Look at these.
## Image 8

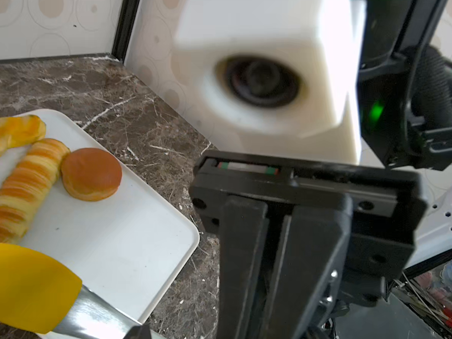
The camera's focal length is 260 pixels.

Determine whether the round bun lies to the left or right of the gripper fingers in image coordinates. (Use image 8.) left
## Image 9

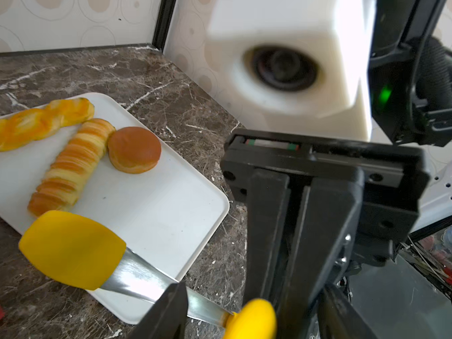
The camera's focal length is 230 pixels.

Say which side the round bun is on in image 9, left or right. left
